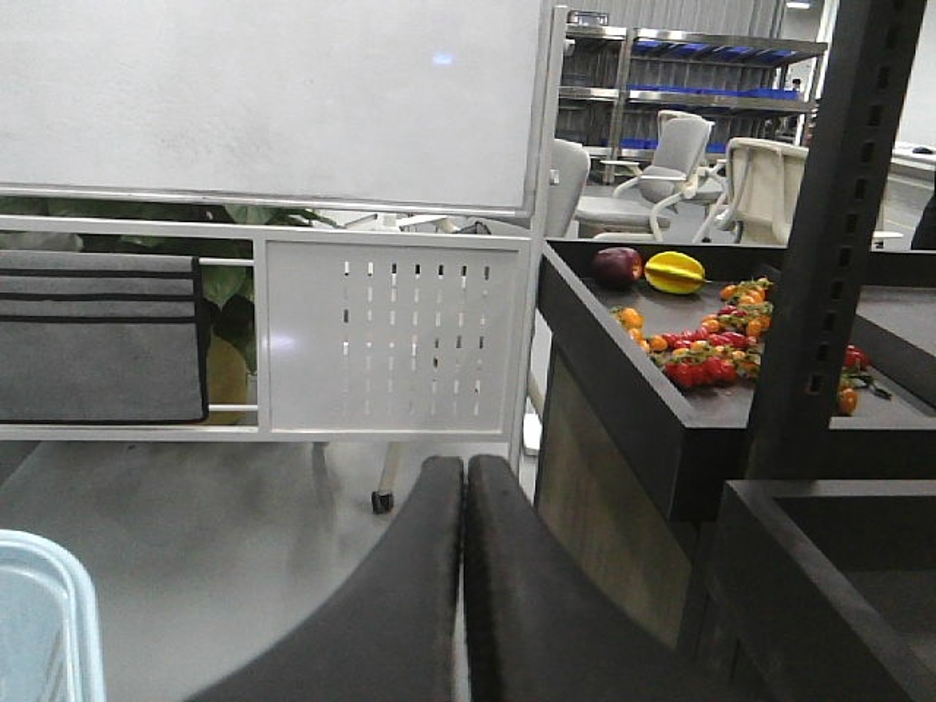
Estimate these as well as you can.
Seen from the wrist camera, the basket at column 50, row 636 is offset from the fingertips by seventeen centimetres left.
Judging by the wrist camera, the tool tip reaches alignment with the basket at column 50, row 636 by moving down.
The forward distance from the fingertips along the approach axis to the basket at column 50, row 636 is thirteen centimetres.
